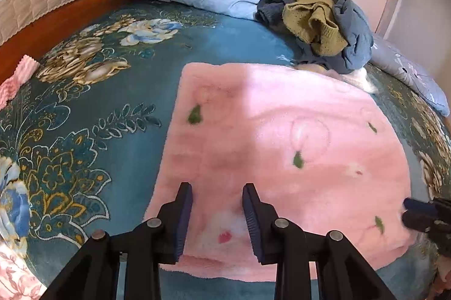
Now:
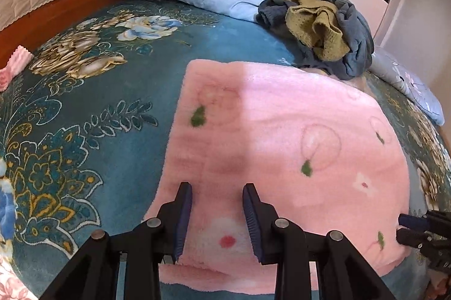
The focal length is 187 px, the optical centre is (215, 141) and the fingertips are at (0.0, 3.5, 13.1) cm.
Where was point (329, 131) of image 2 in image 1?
[317, 123]
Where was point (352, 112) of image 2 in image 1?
[342, 104]
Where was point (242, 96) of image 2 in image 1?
[234, 95]
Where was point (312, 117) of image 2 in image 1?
[301, 111]
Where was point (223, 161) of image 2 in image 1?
[219, 156]
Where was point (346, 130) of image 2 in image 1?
[335, 121]
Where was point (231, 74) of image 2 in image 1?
[224, 75]
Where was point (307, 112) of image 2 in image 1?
[297, 106]
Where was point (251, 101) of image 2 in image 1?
[243, 99]
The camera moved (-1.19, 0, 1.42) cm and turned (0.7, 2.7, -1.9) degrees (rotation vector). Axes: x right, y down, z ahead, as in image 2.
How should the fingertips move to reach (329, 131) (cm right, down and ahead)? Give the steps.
Match in image 1: (317, 123)
Lens distortion: too large to triangulate
Estimated depth ≈ 14.0 cm
Right of the camera ≈ 9.9 cm
Down from the camera ≈ -0.8 cm
From the fingertips = (right, down, depth) − fingertips = (9.9, -0.8, 14.0) − (0.0, 3.5, 13.1) = (9.9, -4.3, 0.9) cm
Would closing now pinch that exact spot? no
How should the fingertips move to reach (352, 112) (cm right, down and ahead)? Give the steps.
Match in image 1: (342, 104)
Lens distortion: too large to triangulate
Estimated depth ≈ 15.1 cm
Right of the camera ≈ 14.0 cm
Down from the camera ≈ -2.9 cm
From the fingertips = (right, down, depth) − fingertips = (14.0, -2.9, 15.1) − (0.0, 3.5, 13.1) = (14.0, -6.4, 2.0) cm
Would closing now pinch that exact spot? no
